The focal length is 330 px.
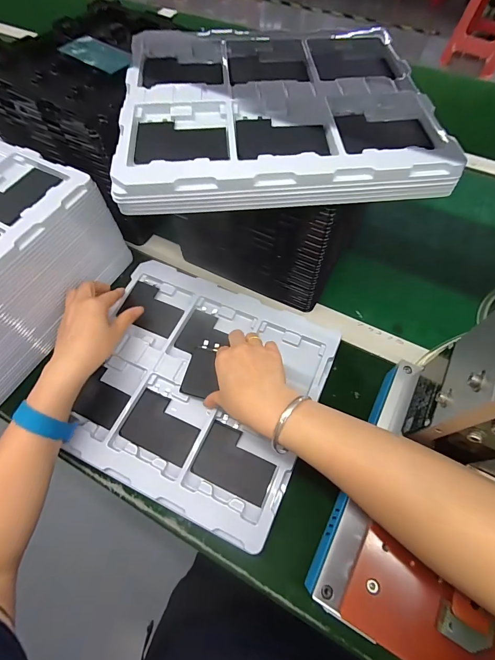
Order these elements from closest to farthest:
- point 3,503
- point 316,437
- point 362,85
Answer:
point 316,437 → point 3,503 → point 362,85

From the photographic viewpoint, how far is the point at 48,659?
61.4 cm

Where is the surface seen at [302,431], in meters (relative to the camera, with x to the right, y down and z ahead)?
(0.044, 0.081, 0.262)

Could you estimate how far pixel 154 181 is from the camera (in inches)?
11.20

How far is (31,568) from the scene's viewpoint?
63.8cm

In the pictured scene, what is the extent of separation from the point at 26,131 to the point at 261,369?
0.446 m

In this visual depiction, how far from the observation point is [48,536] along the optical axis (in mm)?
669

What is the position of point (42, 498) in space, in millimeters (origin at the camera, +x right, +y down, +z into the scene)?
(-216, 178, 346)

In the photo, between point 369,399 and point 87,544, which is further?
point 87,544

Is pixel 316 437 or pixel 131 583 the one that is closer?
pixel 316 437

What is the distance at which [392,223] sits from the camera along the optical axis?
0.590 meters

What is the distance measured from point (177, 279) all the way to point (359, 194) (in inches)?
11.37

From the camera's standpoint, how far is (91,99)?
16.40 inches

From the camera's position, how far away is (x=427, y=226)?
575mm

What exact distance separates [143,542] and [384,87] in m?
0.939

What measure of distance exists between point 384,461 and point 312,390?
17.8 cm

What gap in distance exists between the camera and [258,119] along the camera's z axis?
13.43 inches

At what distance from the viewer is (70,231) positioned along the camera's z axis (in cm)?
40.1

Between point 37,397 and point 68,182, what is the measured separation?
25.4 cm

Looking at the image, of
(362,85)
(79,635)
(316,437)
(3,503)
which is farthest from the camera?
(79,635)

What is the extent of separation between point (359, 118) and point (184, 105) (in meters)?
0.185

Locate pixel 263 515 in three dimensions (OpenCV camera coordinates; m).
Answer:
(0.018, 0.198, 0.347)

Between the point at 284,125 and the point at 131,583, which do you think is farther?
the point at 131,583
